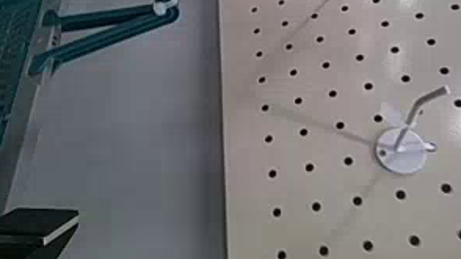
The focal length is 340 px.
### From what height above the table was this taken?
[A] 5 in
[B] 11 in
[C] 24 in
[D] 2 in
[B] 11 in

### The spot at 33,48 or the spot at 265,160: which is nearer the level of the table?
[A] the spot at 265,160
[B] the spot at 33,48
[A] the spot at 265,160

